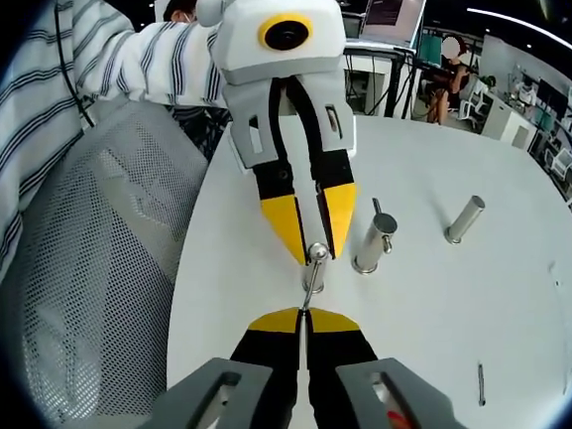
the short metal pin located at column 316, row 259 camera distance ... 129 millimetres.
camera-nearest of pixel column 135, row 238 and pixel column 400, row 192 ... Pixel column 135, row 238.
point-to-point distance pixel column 444, row 161–the short metal pin located at column 316, row 259 ... 350 millimetres.
pixel column 283, row 173 z-depth ... 122 millimetres.
straight-line distance pixel column 422, row 312 to pixel column 400, row 192 ... 161 millimetres.
pixel column 444, row 161 z-depth ... 302 millimetres.
